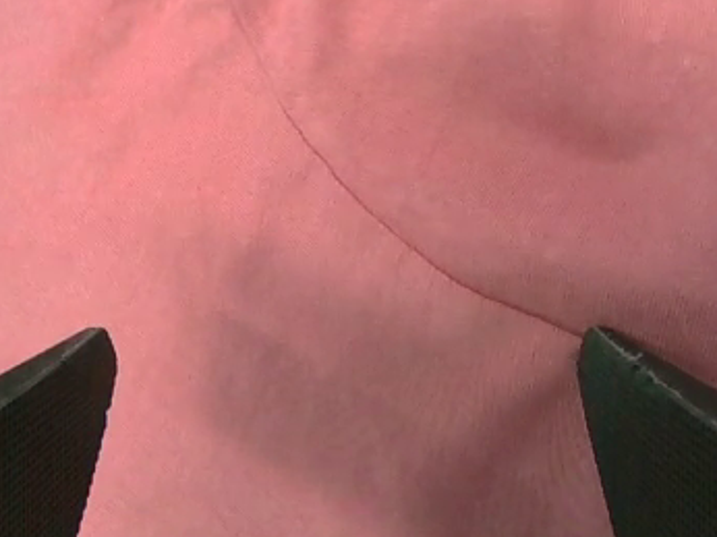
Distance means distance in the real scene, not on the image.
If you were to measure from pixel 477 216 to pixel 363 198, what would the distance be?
0.084 ft

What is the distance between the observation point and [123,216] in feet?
0.660

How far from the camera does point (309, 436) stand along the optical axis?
17.9 centimetres

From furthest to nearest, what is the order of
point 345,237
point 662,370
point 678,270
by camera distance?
point 345,237 → point 678,270 → point 662,370

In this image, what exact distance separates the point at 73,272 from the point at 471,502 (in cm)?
11.4

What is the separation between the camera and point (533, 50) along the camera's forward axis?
162 mm

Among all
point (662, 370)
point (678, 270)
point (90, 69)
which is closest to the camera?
point (662, 370)

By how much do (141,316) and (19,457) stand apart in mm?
92

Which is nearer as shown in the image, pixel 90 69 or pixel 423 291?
pixel 423 291

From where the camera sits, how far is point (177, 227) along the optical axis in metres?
0.195

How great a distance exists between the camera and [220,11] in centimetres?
19.2

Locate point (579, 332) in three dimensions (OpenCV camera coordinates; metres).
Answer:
(0.042, 0.012, 0.157)

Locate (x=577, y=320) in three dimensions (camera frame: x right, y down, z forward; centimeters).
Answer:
(4.2, 1.0, 15.7)

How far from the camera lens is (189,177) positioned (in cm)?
19.4

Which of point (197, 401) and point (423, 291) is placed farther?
point (197, 401)

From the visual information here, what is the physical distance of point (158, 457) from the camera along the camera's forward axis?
7.68 inches

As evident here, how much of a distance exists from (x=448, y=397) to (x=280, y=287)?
1.77 inches

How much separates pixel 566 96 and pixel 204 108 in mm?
85

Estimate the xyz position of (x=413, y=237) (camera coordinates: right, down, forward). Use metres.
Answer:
(0.011, -0.007, 0.171)

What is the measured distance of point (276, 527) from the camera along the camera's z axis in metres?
0.182

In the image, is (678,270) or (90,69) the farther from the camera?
(90,69)

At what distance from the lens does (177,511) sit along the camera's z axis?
0.631ft
